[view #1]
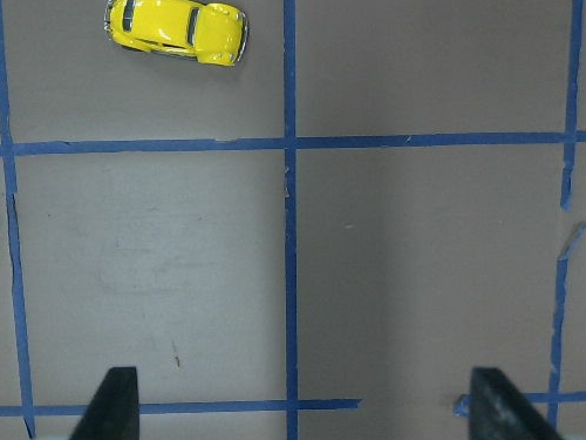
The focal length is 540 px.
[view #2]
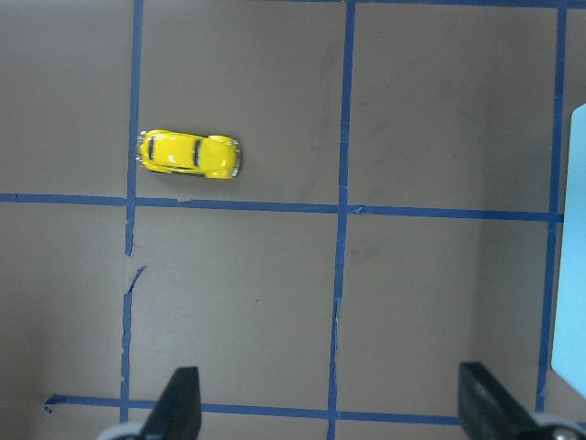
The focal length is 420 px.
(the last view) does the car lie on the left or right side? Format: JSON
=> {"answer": "left"}
